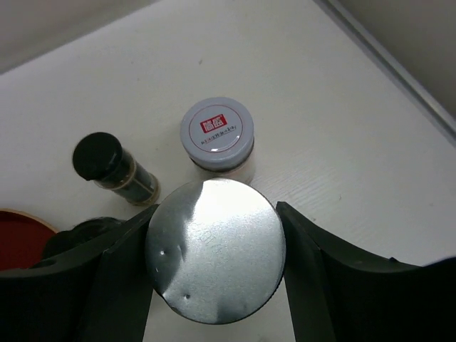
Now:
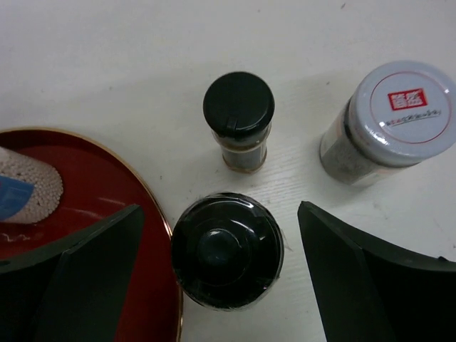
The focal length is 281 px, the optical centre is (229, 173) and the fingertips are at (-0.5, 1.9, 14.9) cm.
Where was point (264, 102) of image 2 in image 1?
[111, 148]
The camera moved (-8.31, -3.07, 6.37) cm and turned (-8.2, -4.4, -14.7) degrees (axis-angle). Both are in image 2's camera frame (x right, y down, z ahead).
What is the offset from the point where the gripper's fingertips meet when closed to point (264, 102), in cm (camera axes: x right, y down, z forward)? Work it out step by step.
Same point in image 1: (111, 148)
Lens distortion: small
Corrected for the turn = (111, 148) rotated by (8.2, 4.4, 14.7) degrees = (148, 82)
Disparity in x = 148 - 264 = -116 px
Pixels from centre = 148 - 229 = -81 px
Depth = (focal length * move right - pixels from centre * move ahead) / disparity = (281 * (-8.31) - (-81) * 6.37) / (-116) = (-2335.11 - (-515.97)) / (-116) = -1819.14 / (-116) = 15.7 cm
Right of the camera = (x - centre x) * depth / focal length = (264 - 229) * 15.7 / 281 = 2.0 cm
Down from the camera = (y - centre y) * depth / focal length = (102 - 173) * 15.7 / 281 = -4.0 cm
From the fingertips = (right, down, depth) - fingertips = (2.0, -4.0, 15.7) - (-0.5, 1.9, 14.9) = (2.5, -5.9, 0.8) cm
Between the fingers? no
